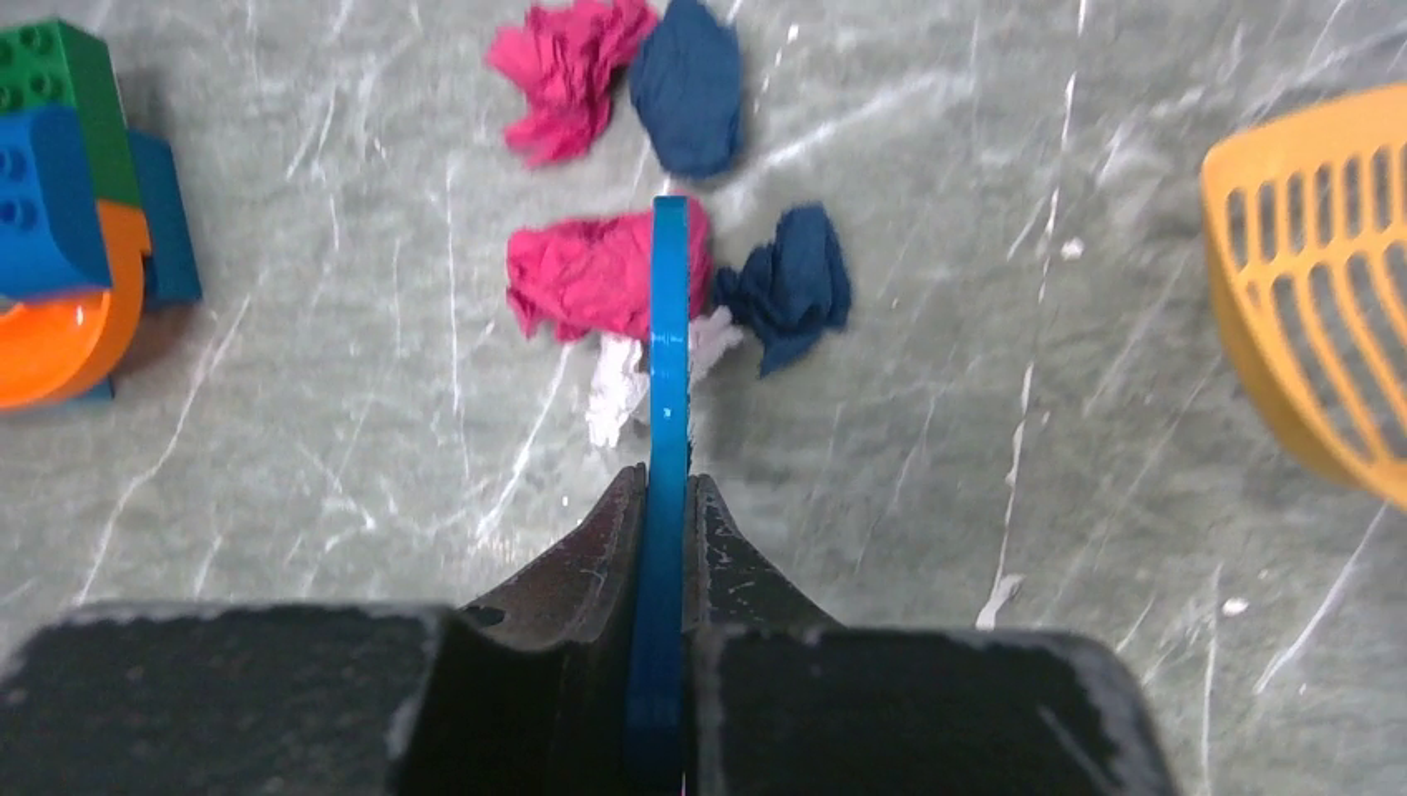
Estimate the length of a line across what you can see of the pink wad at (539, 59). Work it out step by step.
Physical size ≈ 4.1 cm
Opposite edges: (496, 38), (608, 93)
Size in pixels = sqrt((608 - 496)^2 + (93 - 38)^2) = 125 px
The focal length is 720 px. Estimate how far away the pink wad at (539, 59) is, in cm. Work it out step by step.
Depth = focal length * physical size / size in pixels = 720 * 4.1 / 125 = 23.6 cm
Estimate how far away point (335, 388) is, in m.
0.283
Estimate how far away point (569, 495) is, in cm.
27.7
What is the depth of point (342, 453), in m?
0.285
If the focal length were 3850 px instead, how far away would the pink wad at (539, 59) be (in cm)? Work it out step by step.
Depth = focal length * physical size / size in pixels = 3850 * 4.1 / 125 = 126.3 cm
